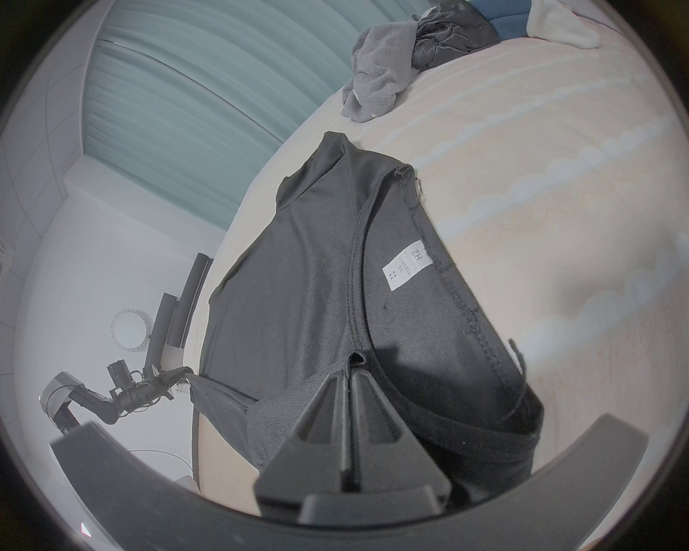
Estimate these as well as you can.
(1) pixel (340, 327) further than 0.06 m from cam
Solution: yes
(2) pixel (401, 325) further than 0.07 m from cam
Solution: yes
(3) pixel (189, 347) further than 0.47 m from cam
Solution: yes
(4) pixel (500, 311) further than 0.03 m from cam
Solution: yes
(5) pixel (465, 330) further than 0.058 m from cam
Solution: yes
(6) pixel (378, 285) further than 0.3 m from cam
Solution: no
